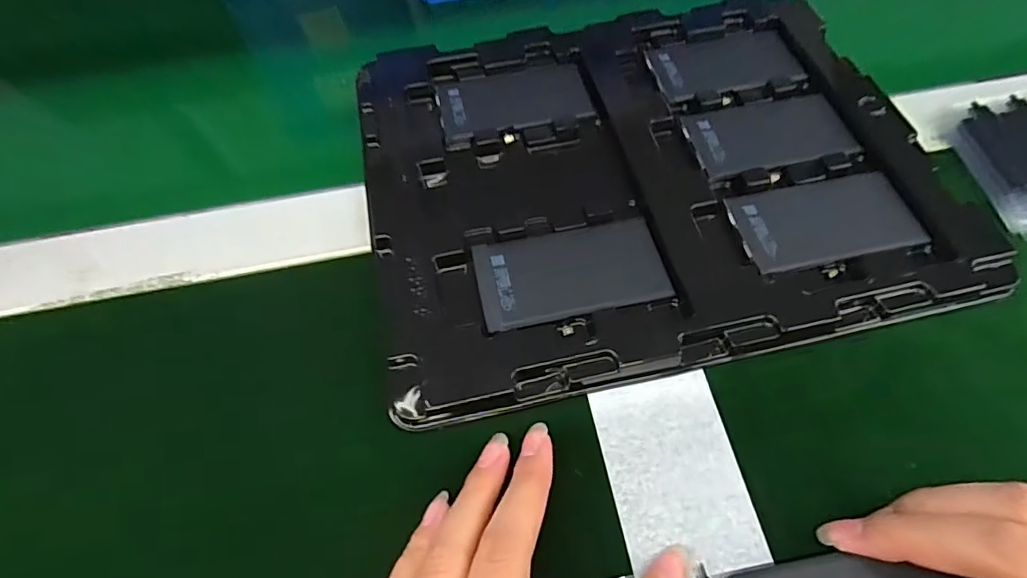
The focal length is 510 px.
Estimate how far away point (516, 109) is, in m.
0.28
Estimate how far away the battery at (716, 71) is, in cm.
29.4
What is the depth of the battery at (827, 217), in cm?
24.1
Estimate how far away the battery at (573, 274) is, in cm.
23.4
